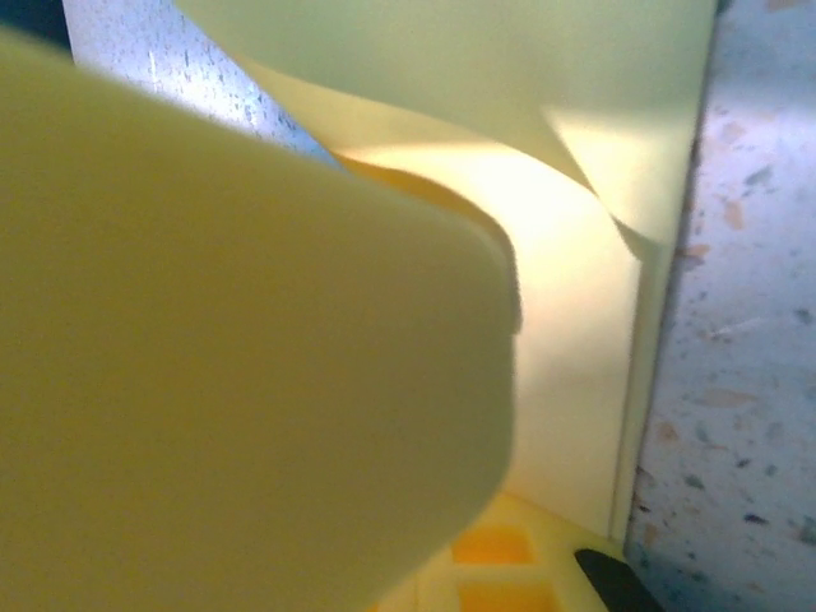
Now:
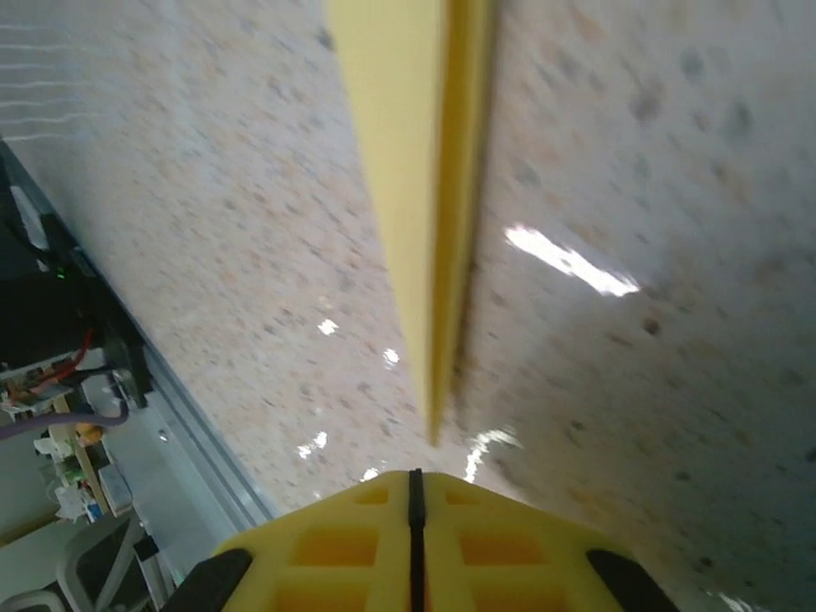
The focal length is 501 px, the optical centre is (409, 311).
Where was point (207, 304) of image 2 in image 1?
out of view
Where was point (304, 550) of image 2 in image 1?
on the gripper
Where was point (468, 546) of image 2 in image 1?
on the gripper
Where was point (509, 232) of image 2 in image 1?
moved
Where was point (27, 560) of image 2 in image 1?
out of view
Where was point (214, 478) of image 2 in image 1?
out of view
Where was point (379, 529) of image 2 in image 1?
on the gripper
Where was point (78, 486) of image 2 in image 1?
out of view
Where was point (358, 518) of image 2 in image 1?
on the gripper
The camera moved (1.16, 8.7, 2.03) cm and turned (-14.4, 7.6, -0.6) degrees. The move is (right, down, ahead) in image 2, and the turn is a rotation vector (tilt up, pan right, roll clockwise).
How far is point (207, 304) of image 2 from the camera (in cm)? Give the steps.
Same point in image 1: out of view, so can't triangulate
Estimated depth ~ 19.5 cm
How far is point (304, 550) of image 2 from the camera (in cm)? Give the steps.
Same point in image 1: it moves with the camera, so can't triangulate
Estimated depth ~ 6.7 cm
